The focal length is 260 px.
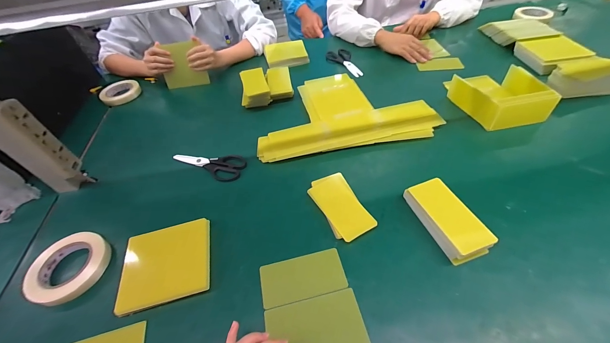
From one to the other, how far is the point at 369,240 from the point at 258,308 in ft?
0.707

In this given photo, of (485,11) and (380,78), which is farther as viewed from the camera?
(485,11)

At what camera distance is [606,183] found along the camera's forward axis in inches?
19.70

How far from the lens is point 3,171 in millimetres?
452

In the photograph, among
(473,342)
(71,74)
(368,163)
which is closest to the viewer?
(473,342)

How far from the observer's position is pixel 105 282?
443 mm

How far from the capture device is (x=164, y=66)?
0.804m

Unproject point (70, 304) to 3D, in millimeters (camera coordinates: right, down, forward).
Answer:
(-387, 220, 426)

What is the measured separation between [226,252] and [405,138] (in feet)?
1.516

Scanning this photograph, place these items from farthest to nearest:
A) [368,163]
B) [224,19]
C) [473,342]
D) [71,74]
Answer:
1. [224,19]
2. [71,74]
3. [368,163]
4. [473,342]

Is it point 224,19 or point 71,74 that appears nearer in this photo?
point 71,74

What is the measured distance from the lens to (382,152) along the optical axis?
23.75 inches

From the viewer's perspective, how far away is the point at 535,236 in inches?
17.03

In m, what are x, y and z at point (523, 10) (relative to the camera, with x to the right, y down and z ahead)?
(0.819, -0.604, 0.965)

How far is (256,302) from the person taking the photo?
0.402m

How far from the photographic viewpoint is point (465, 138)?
595 mm

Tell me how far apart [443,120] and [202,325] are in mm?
652

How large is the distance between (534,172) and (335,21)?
2.649 ft

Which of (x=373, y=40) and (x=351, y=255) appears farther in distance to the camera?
(x=373, y=40)

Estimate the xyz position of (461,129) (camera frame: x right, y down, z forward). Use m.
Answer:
(0.372, -0.101, 0.613)

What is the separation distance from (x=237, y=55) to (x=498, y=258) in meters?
0.914

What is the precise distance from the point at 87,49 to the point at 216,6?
1.844 metres

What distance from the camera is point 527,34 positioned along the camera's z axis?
0.800 meters
